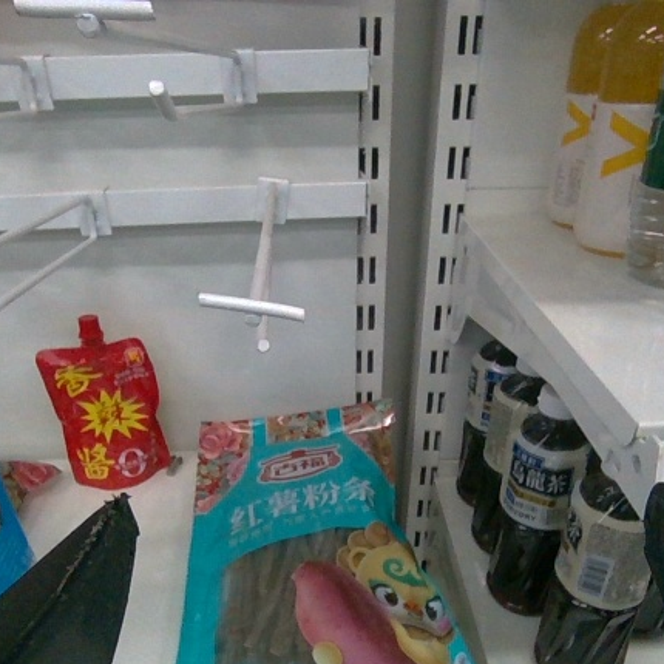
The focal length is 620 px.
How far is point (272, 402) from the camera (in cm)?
64.0
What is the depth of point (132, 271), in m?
0.555
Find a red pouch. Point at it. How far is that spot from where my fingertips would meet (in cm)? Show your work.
Where the fingertips would meet: pixel (385, 526), depth ≈ 10.0 cm
Red pouch: pixel (104, 405), depth ≈ 56.7 cm
Forward = object depth - fingertip depth = 56.7 - 10.0 = 46.7 cm
Right of the fingertips ≈ -21.6 cm
Down from the fingertips ≈ -0.5 cm
Total distance = √(forward² + right² + down²) = √(46.7² + (-21.6)² + (-0.5)²) = 51.5 cm
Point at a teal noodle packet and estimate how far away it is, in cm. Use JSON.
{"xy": [332, 604], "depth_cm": 41.6}
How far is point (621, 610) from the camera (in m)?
0.412
